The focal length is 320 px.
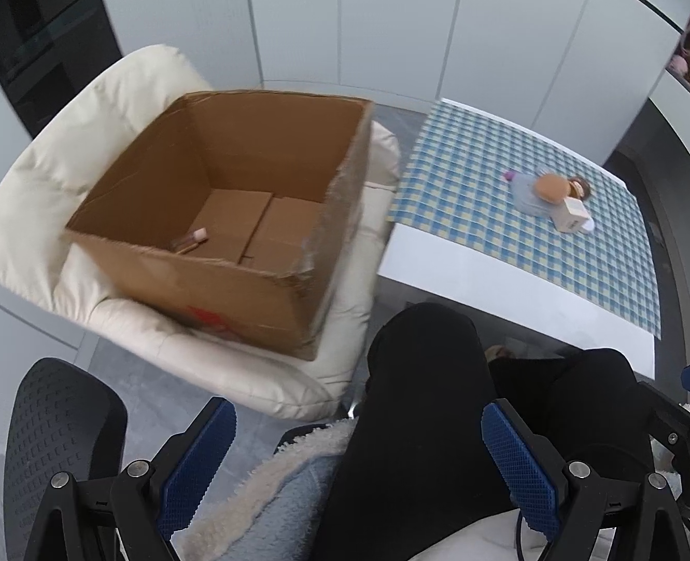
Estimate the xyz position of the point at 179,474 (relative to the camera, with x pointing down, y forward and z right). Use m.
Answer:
(0.048, 0.062, -0.043)

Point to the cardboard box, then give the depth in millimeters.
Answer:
(235, 206), 547 millimeters

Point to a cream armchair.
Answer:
(74, 170)

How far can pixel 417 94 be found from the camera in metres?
1.343

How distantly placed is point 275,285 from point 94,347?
1073 millimetres

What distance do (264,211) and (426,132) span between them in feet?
1.219

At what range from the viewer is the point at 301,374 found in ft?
1.220

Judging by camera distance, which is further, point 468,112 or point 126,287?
point 468,112

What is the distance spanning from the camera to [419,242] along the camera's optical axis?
0.473 meters

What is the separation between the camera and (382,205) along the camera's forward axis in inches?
22.58

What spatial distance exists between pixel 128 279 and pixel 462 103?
1543 mm

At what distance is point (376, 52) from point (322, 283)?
4.514 feet

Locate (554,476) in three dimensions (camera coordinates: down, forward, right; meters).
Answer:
(0.048, 0.056, 0.053)

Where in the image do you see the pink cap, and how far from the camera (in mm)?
(201, 234), 493 mm

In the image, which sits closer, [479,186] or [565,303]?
[565,303]

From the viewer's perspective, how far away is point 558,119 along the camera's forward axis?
1105mm

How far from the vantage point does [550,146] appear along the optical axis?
2.046ft

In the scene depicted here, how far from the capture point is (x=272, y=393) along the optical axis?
0.301 m

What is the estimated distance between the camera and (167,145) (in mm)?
403

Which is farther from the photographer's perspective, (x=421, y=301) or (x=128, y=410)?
(x=128, y=410)
